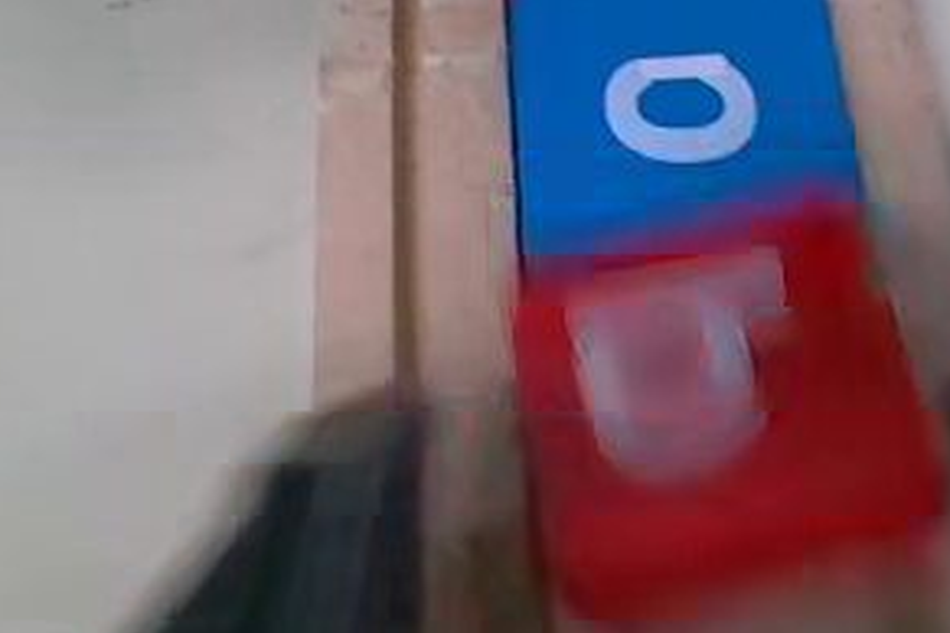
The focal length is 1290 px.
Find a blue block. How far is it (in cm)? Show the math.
Location: (677, 99)
Endpoints: (517, 122), (840, 95)
Span in the image = √((840 − 517)² + (122 − 95)²) = 324 px
Real span ≈ 3.1 cm
Distance from the camera = focal length × real span ÷ span in the image = 1290 × 3.1 ÷ 324 = 12.3 cm
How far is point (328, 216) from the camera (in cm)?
12.6
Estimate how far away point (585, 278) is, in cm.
11.1
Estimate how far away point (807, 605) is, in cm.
10.6
